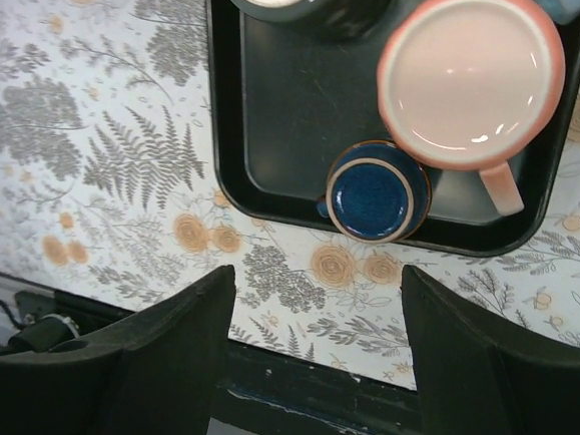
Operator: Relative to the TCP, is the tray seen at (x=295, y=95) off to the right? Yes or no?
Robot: no
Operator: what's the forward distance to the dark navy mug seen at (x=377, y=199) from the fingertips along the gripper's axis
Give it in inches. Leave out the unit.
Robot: 2.8
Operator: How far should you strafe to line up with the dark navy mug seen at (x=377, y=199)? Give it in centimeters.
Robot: 3.2 right
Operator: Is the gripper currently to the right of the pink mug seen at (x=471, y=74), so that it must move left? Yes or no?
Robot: no
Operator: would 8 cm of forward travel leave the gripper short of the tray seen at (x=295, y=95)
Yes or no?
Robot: yes
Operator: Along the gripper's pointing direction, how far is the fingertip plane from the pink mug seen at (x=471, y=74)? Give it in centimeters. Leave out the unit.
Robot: 8.0
